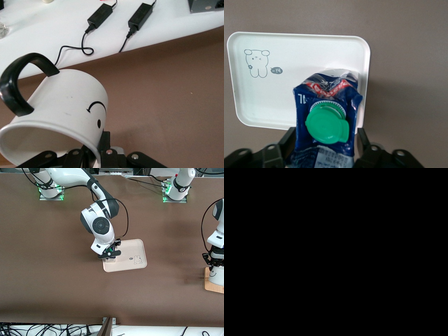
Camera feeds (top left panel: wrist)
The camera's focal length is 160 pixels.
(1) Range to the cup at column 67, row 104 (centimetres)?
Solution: 13.0 centimetres
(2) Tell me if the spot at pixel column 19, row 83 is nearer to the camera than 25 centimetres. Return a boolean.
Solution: false
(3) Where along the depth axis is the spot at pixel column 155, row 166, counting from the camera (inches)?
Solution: 3.9 inches
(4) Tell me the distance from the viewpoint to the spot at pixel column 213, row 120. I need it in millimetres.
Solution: 396 millimetres
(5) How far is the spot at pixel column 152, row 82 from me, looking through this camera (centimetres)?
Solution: 47.2 centimetres
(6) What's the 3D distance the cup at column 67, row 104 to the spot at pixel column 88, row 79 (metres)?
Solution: 0.045 metres
